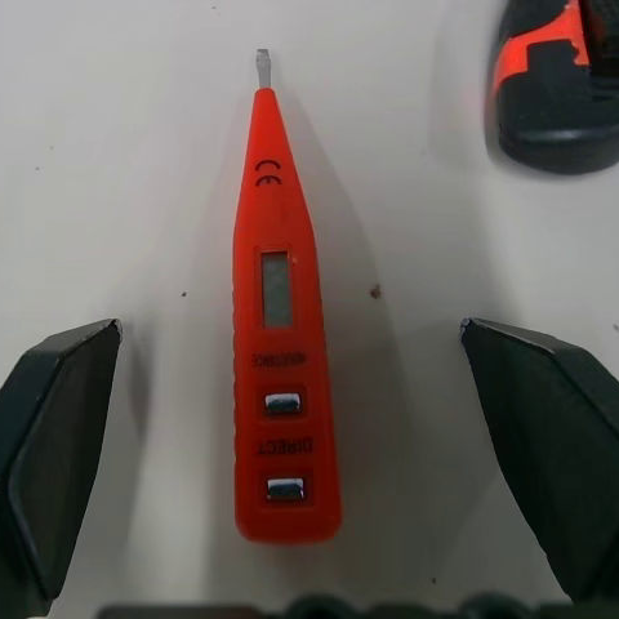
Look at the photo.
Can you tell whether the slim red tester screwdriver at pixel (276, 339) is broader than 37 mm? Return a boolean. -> false
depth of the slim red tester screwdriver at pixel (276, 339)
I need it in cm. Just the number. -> 9
